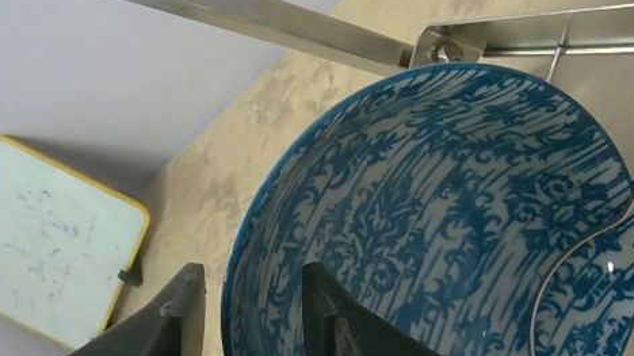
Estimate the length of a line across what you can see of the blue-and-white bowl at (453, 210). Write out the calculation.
True size: about 10.9 cm
Edges: (226, 352), (603, 130)
Size in the image = sqrt((603 - 226)^2 + (352 - 130)^2) = 438 px
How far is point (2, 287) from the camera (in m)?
0.751
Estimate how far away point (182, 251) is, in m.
0.576
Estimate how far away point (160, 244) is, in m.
0.645
